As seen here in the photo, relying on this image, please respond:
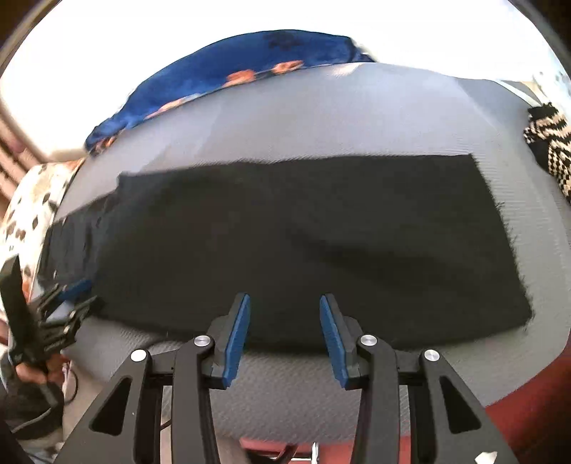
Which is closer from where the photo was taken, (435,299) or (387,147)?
(435,299)

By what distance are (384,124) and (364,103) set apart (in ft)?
0.204

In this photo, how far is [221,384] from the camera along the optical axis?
0.208 ft

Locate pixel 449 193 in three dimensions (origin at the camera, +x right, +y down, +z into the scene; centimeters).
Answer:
(17.5, -5.1, 18.2)

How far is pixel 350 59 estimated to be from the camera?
337mm

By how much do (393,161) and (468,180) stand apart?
0.100 m

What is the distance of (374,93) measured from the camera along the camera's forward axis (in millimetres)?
283

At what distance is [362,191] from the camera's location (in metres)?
0.204

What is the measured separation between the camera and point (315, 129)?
26.2 centimetres

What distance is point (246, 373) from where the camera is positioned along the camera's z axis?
0.512 ft

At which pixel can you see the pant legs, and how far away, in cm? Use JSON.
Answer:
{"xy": [303, 243], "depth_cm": 19.4}

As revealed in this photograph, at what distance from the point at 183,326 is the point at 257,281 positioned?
0.284 ft

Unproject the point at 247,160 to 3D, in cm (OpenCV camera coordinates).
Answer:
(-4.7, -10.1, 25.9)

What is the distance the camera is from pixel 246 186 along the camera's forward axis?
236mm

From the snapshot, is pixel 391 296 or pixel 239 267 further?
pixel 239 267

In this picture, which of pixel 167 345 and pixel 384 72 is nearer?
pixel 167 345

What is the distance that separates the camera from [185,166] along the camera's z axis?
0.290 meters

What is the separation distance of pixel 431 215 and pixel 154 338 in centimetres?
30.6
